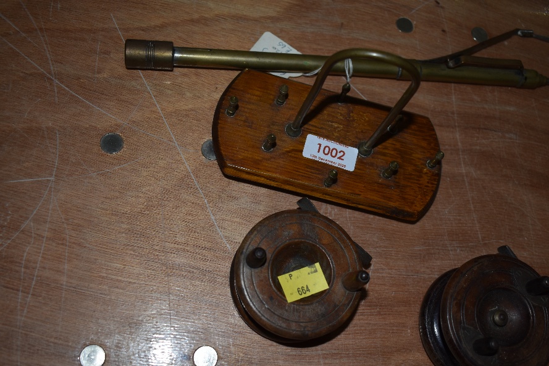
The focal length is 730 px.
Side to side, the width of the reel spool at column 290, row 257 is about 9.5 centimeters.
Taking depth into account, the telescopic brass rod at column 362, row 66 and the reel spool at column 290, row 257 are 17.9 centimeters apart.
